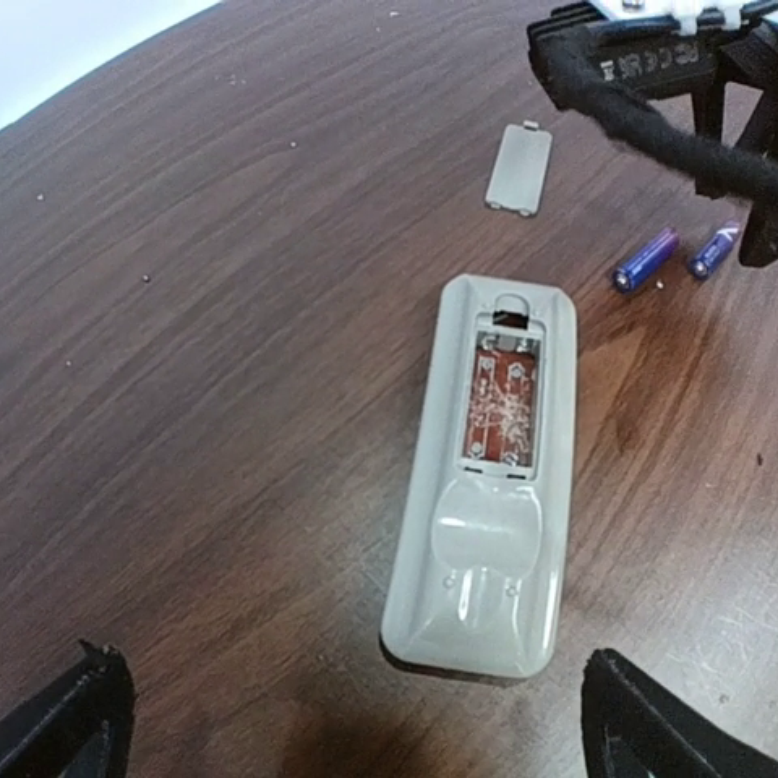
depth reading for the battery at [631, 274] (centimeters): 19.5
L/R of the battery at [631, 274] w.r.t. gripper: right
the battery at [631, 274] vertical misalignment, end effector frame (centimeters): 5.4 up
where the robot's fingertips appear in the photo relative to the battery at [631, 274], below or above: below
